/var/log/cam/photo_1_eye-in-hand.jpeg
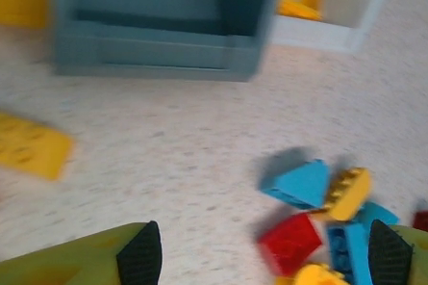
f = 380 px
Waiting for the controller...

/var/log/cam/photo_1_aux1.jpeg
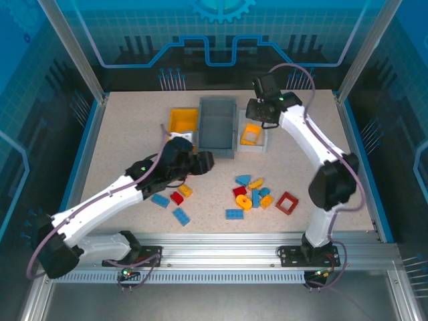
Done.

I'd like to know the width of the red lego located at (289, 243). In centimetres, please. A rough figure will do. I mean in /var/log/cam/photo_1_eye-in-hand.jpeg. 5 cm
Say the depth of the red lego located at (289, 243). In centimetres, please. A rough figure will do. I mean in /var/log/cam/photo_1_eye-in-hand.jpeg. Somewhere near 31 cm.
